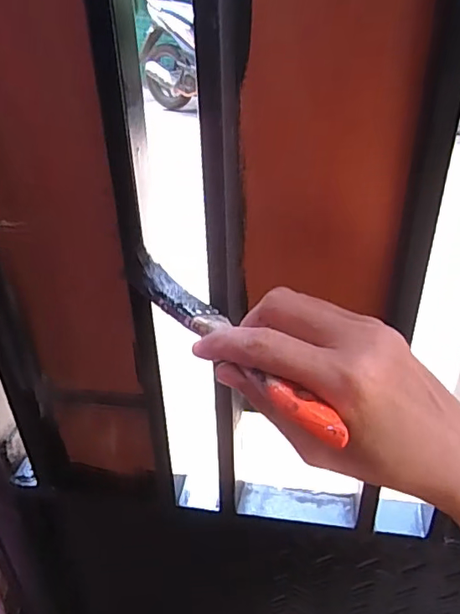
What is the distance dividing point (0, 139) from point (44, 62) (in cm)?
5.4

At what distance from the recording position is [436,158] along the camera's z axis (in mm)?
249

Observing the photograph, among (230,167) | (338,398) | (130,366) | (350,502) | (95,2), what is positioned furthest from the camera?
(350,502)

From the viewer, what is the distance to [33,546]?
0.503 m

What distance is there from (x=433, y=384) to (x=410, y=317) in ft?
0.260

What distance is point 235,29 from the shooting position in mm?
245

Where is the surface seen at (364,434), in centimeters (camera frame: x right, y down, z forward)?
(5.6, 5.3, 20.7)

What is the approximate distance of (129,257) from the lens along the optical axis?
308 mm

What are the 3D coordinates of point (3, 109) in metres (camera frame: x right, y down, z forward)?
(-0.135, -0.118, 0.307)

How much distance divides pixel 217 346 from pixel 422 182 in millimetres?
137

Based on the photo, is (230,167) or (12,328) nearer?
(230,167)

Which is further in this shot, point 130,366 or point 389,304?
point 130,366

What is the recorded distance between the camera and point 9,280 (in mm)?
356

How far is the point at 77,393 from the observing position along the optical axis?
0.404 metres

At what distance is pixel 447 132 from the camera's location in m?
0.241

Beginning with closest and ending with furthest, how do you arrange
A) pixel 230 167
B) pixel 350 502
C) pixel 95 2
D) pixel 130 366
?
pixel 95 2, pixel 230 167, pixel 130 366, pixel 350 502

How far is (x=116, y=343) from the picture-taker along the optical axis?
35.4 centimetres

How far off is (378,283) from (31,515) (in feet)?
1.279

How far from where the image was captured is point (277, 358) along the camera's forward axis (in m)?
0.211

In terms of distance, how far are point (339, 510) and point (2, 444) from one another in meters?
0.295

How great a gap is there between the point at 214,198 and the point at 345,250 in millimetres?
82

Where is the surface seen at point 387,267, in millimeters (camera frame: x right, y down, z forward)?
(90, -23, 284)

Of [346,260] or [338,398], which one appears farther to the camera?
[346,260]
